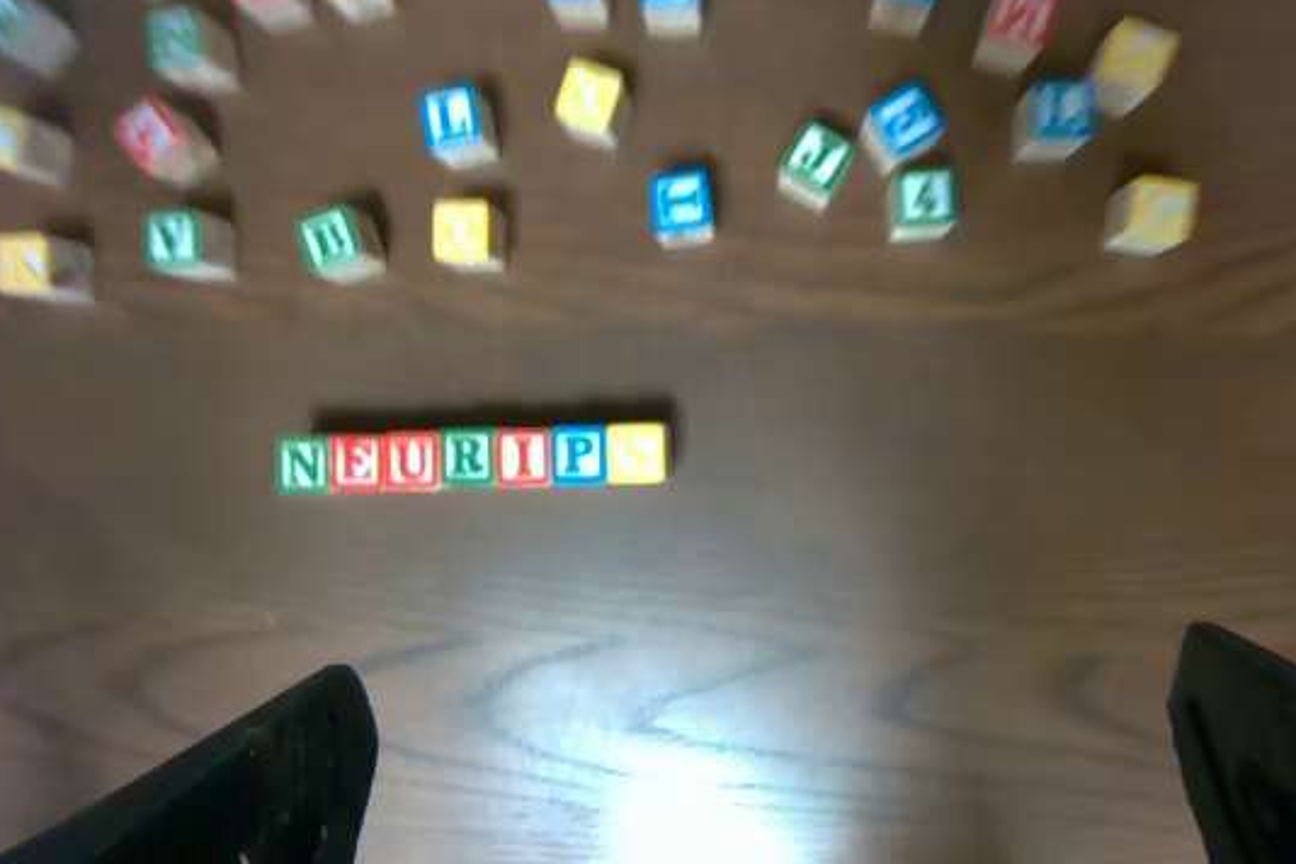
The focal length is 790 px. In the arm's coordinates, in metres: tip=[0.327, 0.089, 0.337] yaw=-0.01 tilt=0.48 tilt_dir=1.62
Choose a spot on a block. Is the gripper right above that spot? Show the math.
Block: pixel (1151, 217)
Where the gripper would land: (770, 514)
Error right in the image ≈ 0.198 m
Error up in the image ≈ 0.156 m
Image right, in the arm's axes = (cos(yaw), sin(yaw)) = (cos(-0.01), sin(-0.01)) = (1.000, -0.010)
Image up, in the arm's axes = (-sin(yaw), cos(yaw)) = (0.010, 1.000)
Move = error right × image right + error up × image up = 0.198 × (1.000, -0.010) + 0.156 × (0.010, 1.000) = (0.200, 0.154) m
Goal = tip + move = (0.327, 0.089) + (0.200, 0.154) = (0.527, 0.243) m
Length of the move = √(0.200² + 0.154²) = 0.252 m
Lined up (within 0.02 m)? 0.252 ≥ 0.02, so no
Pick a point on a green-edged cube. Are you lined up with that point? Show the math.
Green-edged cube: pixel (816, 163)
Where the gripper would land: (770, 514)
Error right in the image ≈ 0.024 m
Error up in the image ≈ 0.185 m
Image right, in the arm's axes = (cos(yaw), sin(yaw)) = (cos(-0.01), sin(-0.01)) = (1.000, -0.010)
Image up, in the arm's axes = (-sin(yaw), cos(yaw)) = (0.010, 1.000)
Move = error right × image right + error up × image up = 0.024 × (1.000, -0.010) + 0.185 × (0.010, 1.000) = (0.026, 0.185) m
Goal = tip + move = (0.327, 0.089) + (0.026, 0.185) = (0.353, 0.274) m
Length of the move = √(0.026² + 0.185²) = 0.187 m
Lined up (within 0.02 m)? 0.187 ≥ 0.02, so no
